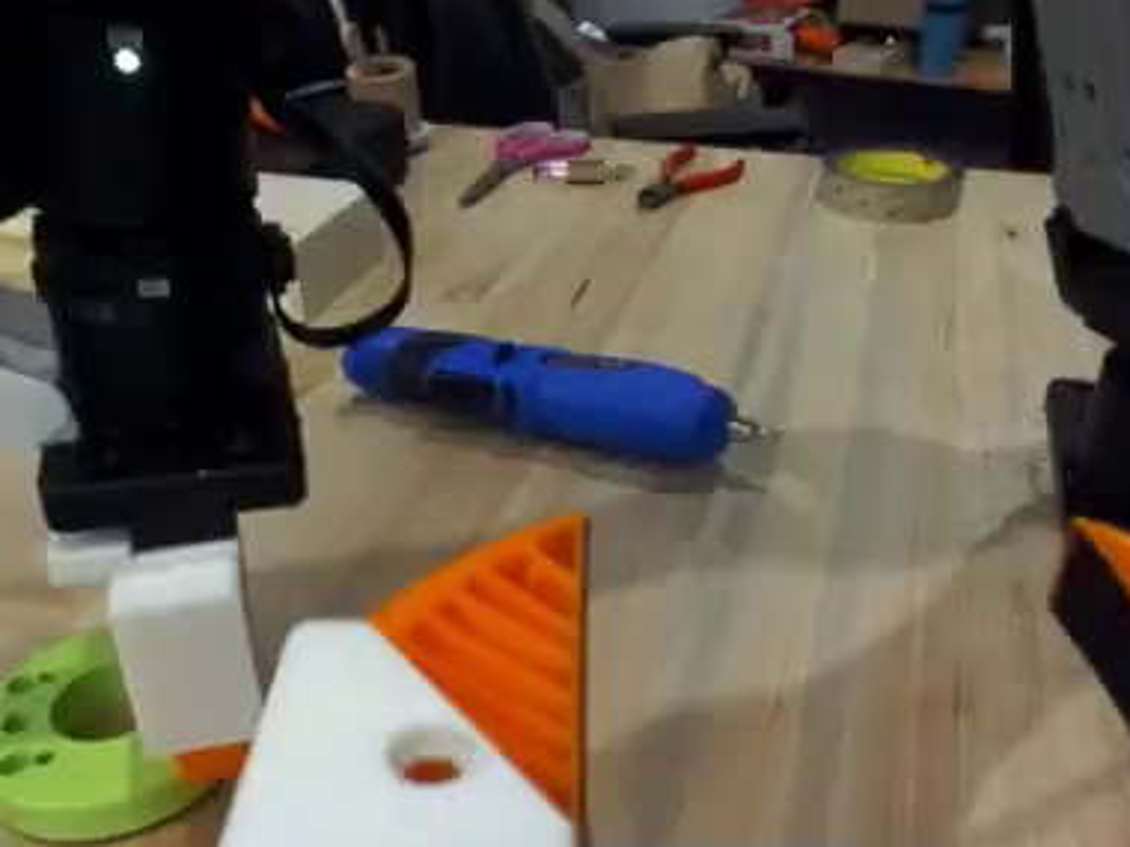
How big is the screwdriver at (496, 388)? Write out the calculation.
True size: about 21.5 cm
Edge pixels: (342, 364), (759, 429)
Size in pixels = sqrt((759 - 342)^2 + (429 - 364)^2) = 422 px
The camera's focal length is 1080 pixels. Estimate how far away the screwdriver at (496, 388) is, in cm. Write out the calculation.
Depth = focal length * true size / size in pixels = 1080 * 21.5 / 422 = 55.0 cm
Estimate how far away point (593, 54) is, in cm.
149.5
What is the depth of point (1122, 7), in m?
0.346
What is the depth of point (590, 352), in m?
0.625
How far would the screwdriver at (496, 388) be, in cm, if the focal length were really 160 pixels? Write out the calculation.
Depth = focal length * true size / size in pixels = 160 * 21.5 / 422 = 8.2 cm
